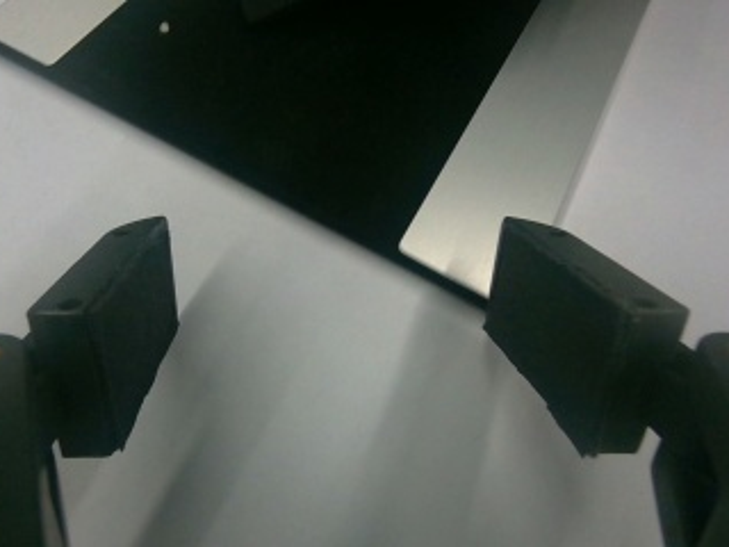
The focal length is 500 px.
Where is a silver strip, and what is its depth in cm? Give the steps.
Pixel: (509, 174)
Opposite edges: (484, 103), (582, 160)
Apparent size = √((582 - 484)² + (160 - 103)²) = 113 px
True size ≈ 3.0 cm
Distance from the camera = focal length · true size / apparent size = 500 · 3.0 / 113 = 13.3 cm
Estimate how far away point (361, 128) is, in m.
0.130
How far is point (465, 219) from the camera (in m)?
0.121
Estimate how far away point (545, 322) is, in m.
0.078
